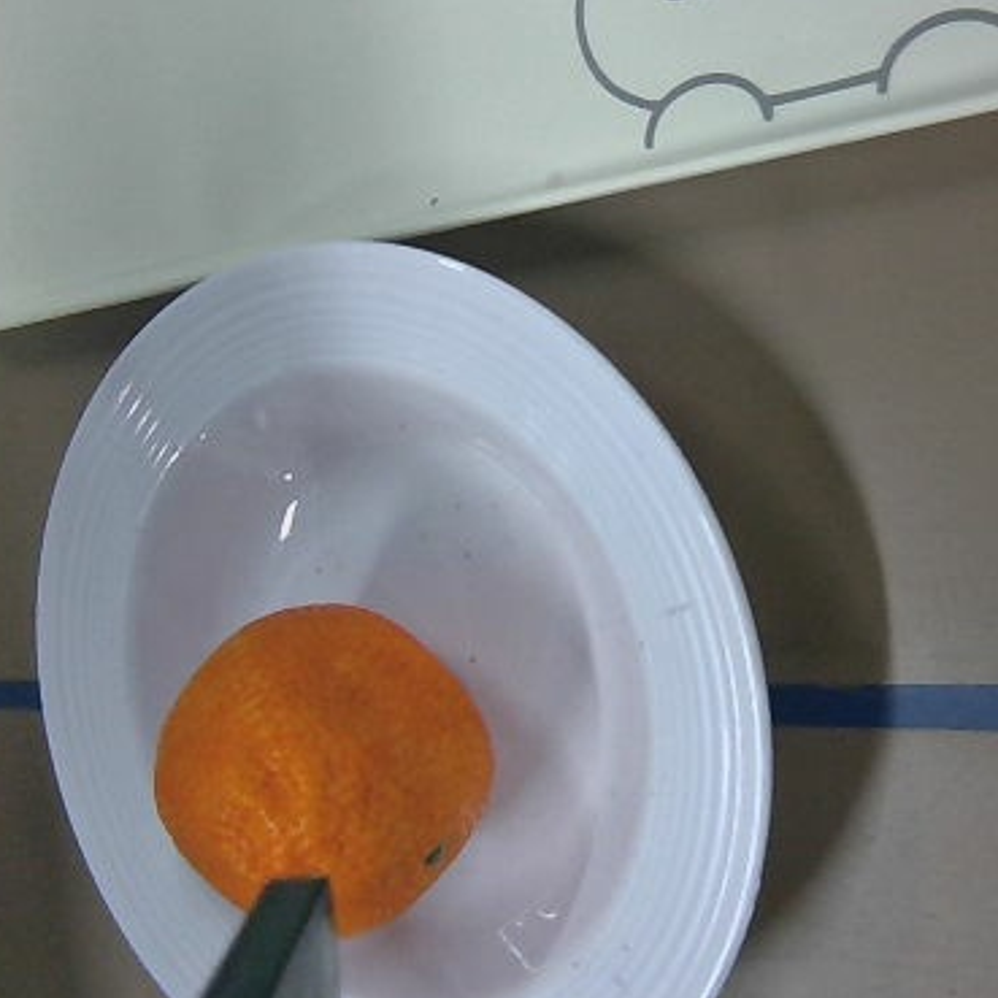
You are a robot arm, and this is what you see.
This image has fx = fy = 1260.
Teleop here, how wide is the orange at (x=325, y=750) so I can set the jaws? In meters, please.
0.070 m
